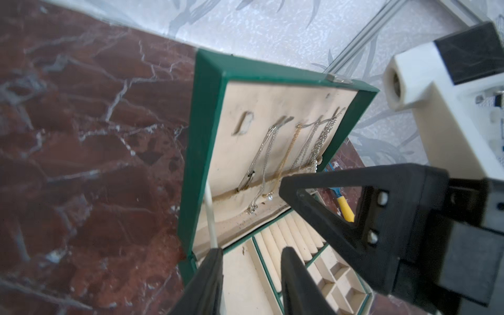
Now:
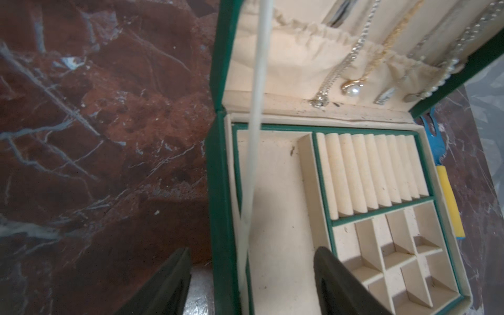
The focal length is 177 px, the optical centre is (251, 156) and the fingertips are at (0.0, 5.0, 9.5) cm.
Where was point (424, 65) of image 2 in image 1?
[302, 169]
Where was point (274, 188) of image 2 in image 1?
[238, 285]
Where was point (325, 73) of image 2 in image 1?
[249, 201]
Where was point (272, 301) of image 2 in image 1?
out of view
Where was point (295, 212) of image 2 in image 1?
[255, 297]
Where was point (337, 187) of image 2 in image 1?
[276, 265]
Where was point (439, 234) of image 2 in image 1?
[343, 258]
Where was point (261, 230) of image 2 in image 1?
out of view
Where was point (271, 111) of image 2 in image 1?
[223, 236]
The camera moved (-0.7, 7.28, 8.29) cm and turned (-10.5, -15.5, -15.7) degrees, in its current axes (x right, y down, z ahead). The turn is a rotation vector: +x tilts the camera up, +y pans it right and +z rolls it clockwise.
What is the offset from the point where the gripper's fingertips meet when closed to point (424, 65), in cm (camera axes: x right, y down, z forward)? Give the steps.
Same point in image 1: (302, 169)
Lens distortion: small
With the camera's turn undone = (302, 169) rotated by (10.5, 15.5, 15.7) degrees = (357, 158)
Parallax in y = 158 - 65 = 93 px
Pixels from centre = 158 - 156 = 2 px
Depth = (focal length * move down - pixels from centre * move ahead) / parallax = (177 * 7.28 - 2 * 8.29) / 93 = (1288.56 - 16.58) / 93 = 1271.98 / 93 = 13.7 cm
Right of the camera ≈ 13.5 cm
Down from the camera ≈ -6.6 cm
Offset = (right, down, depth) - fingertips = (13.5, -6.6, 13.7) - (0.0, 5.0, 9.5) = (13.5, -11.6, 4.2) cm
Between the fingers? no
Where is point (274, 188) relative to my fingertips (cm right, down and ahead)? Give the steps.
Same point in image 1: (238, 285)
Lens distortion: small, but non-square pixels can throw off triangulation
Depth by eye ≈ 12.9 cm
Right of the camera = (x - centre x) * depth / focal length = (274 - 251) * 12.9 / 177 = 1.7 cm
Down from the camera = (y - centre y) * depth / focal length = (188 - 156) * 12.9 / 177 = 2.3 cm
Offset = (right, down, depth) - fingertips = (1.7, 2.3, 12.9) - (0.0, 5.0, 9.5) = (1.7, -2.7, 3.4) cm
Between the fingers? no
